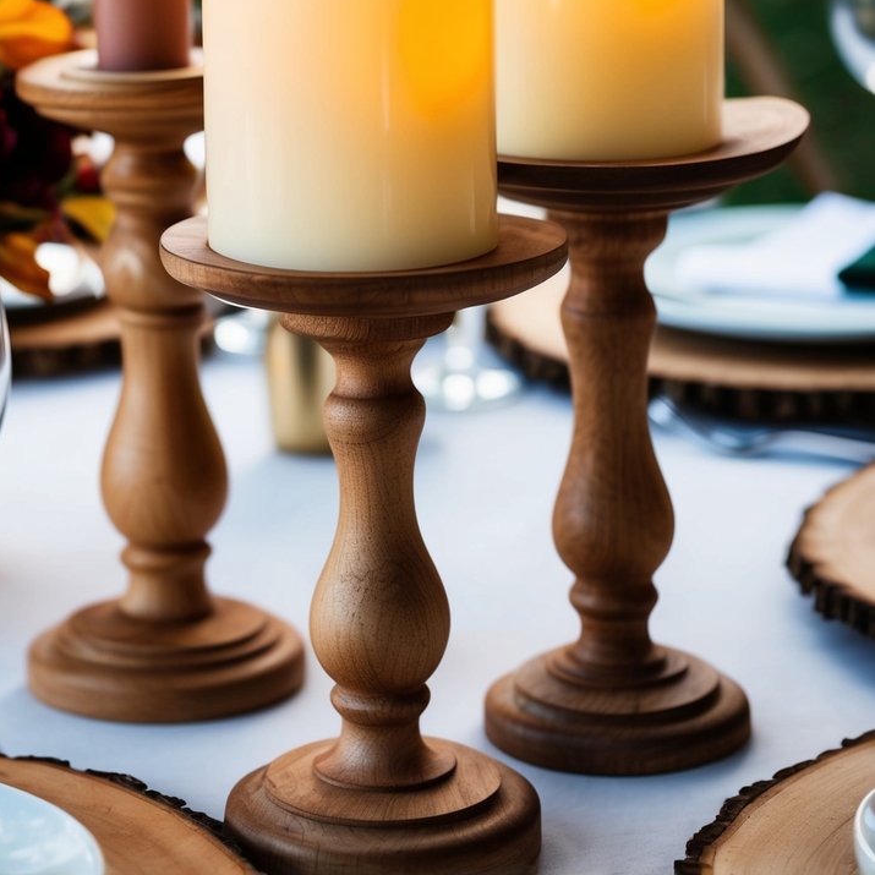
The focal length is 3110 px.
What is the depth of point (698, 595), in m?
1.146
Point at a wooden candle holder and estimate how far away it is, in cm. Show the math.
Position in the image: (156, 439)
Opposite edges: (125, 76), (173, 718)
Size in pixels = √((173 − 125)² + (718 − 76)²) = 644 px
Real size ≈ 22.7 cm
Distance from the camera = focal length × real size ÷ size in pixels = 3110 × 22.7 ÷ 644 = 109.6 cm
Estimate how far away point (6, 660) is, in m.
1.105
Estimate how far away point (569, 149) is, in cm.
102.1
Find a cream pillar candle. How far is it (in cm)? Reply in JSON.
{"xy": [349, 56], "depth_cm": 91.5}
